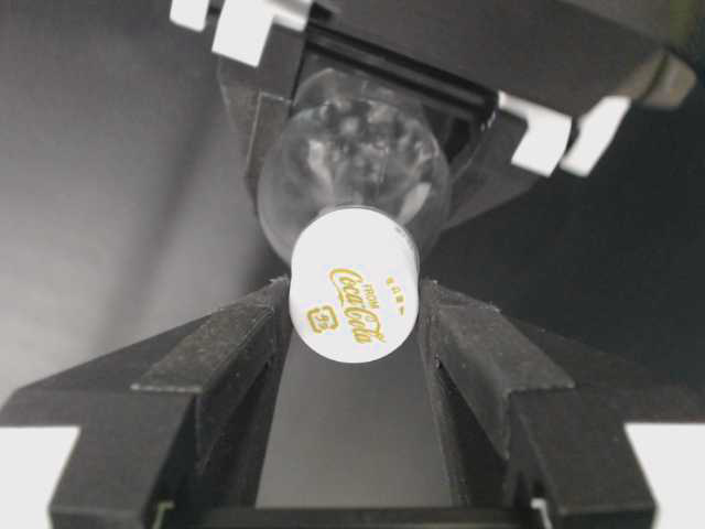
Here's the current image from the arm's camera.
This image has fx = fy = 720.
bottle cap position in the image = x=353, y=284
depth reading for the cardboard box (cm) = Not in view.
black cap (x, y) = Black cap not found.
